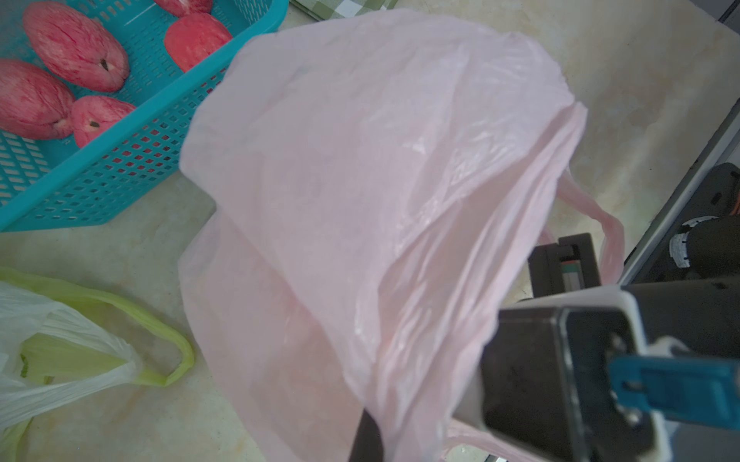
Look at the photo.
A straight line from the pink bag located at (381, 160) to the spot at pixel (430, 164) would be 0.5 in long.
The distance from the camera to the pink bag located at (381, 160) is 2.7 in.
The spot at pixel (161, 268) is at a depth of 11.6 in.
The spot at pixel (377, 447) is at a depth of 2.5 in.
The distance from the camera to the spot at pixel (171, 144) is 10.2 in.
The spot at pixel (110, 430) has a depth from the camera of 10.9 in.
